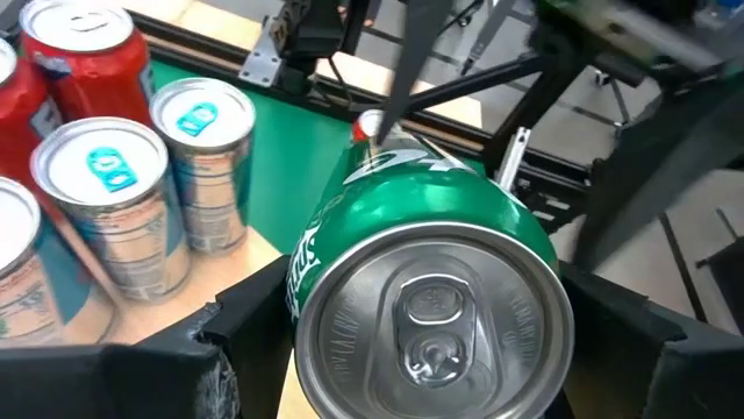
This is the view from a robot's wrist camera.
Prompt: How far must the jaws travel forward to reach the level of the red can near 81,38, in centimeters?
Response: 14.4 centimeters

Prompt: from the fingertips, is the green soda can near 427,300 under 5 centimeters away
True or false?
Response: True

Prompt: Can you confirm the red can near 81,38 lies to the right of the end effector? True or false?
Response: False

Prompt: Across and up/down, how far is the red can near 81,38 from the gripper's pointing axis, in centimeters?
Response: 18.4 centimeters left, 7.7 centimeters up

